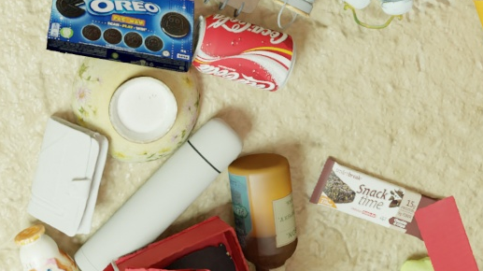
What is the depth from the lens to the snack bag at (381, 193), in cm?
99.3
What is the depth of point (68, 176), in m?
0.901
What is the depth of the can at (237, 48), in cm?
91.2
